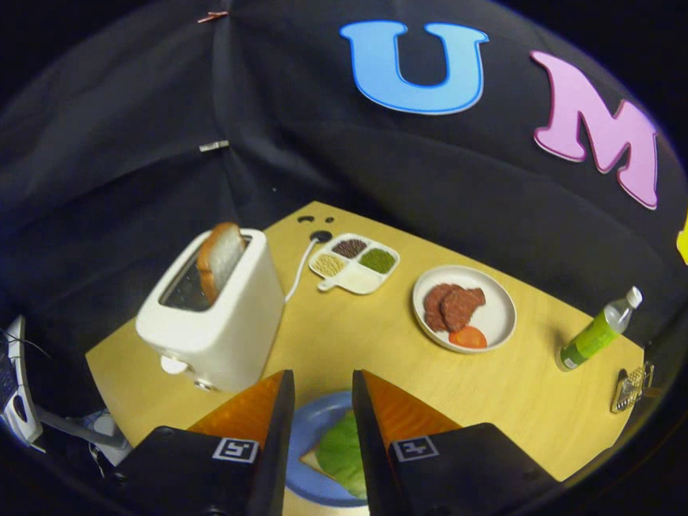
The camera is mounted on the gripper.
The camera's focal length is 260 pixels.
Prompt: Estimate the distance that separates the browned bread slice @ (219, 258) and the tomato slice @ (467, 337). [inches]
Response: 15.2 in

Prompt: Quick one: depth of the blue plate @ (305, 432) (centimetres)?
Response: 24.2 cm

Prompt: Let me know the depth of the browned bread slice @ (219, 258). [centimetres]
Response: 25.6 cm

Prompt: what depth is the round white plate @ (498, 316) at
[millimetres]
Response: 406 mm

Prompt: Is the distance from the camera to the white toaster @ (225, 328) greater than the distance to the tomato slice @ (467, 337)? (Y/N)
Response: N

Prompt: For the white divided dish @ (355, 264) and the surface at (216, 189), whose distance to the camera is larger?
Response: the surface at (216, 189)

